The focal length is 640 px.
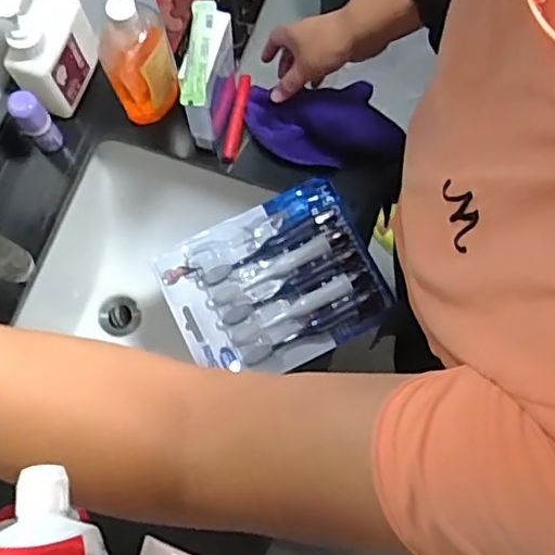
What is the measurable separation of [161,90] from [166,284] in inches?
9.04

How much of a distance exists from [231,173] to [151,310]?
25.5 cm

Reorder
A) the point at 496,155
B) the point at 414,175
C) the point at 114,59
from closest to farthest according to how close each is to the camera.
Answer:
the point at 496,155 < the point at 414,175 < the point at 114,59

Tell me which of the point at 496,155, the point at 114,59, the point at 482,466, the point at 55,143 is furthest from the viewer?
the point at 55,143

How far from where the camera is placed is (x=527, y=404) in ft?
0.711

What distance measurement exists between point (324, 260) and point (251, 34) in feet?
3.997

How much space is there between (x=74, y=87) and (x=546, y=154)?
679mm

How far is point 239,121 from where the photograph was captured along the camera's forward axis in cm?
78.7

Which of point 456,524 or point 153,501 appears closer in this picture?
point 456,524

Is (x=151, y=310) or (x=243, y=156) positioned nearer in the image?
(x=243, y=156)

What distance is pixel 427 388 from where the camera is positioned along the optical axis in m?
0.263

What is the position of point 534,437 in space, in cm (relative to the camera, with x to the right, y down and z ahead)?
(8.5, 5.3, 21.1)

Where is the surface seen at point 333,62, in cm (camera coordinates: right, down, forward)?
(5.9, -22.5, 66.7)

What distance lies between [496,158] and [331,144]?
0.479 meters

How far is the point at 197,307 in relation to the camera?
0.742 metres

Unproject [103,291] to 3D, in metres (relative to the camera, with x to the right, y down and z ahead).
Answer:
(-0.252, 0.020, 0.919)

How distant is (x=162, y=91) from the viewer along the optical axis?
29.84 inches

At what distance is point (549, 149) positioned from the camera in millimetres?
249

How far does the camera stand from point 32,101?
71.4 centimetres

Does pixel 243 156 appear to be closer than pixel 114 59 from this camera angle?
No

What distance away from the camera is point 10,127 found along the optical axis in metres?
0.786

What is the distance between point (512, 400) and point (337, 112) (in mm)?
577

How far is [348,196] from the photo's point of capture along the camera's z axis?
2.568ft
